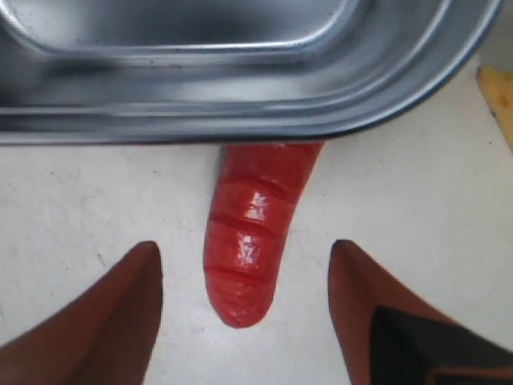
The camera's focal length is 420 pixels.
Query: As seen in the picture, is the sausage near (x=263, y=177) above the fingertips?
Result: Yes.
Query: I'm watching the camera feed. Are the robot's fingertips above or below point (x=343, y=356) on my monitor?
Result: Above.
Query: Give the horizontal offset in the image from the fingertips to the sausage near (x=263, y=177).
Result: Right: 0.5 centimeters.
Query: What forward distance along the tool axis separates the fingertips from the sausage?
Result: 1.2 centimeters.
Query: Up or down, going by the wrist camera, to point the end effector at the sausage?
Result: Up.
